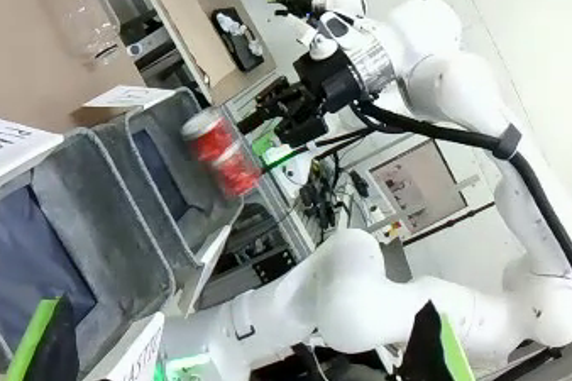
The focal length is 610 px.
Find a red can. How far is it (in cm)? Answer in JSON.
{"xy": [229, 158], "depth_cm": 102.3}
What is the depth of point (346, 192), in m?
2.67
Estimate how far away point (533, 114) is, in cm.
297.0
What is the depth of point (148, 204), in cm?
79.8
